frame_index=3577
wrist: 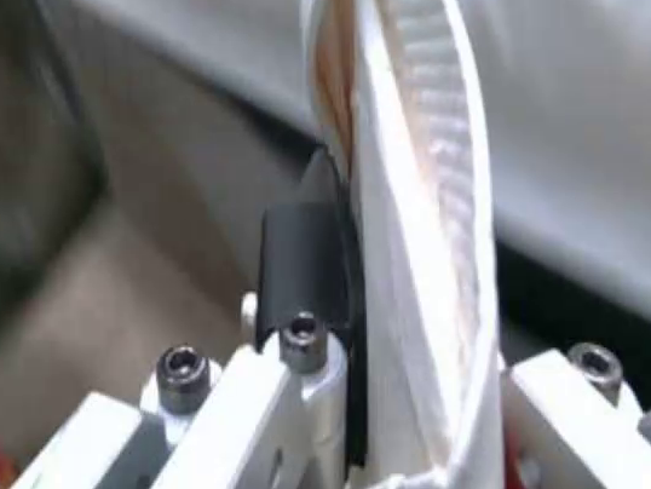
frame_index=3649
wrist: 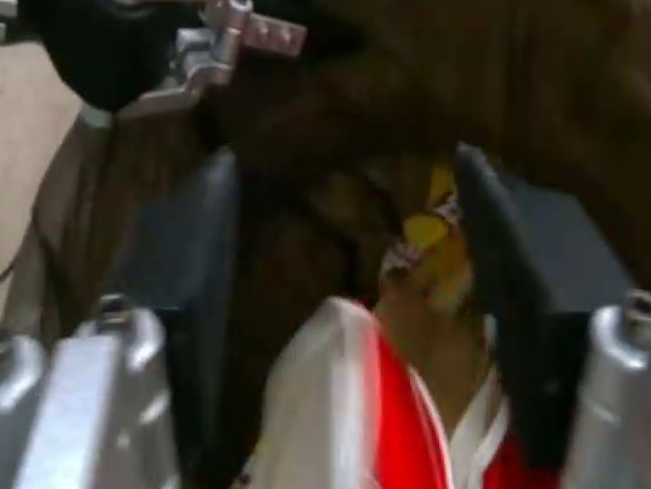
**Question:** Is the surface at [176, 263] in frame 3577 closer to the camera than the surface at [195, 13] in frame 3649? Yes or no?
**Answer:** No

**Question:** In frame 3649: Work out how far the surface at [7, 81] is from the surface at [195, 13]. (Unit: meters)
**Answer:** Approximately 0.848 m

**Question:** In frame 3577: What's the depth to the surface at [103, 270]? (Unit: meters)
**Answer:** Approximately 0.700 m

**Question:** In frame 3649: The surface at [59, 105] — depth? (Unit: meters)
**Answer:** Approximately 0.895 m

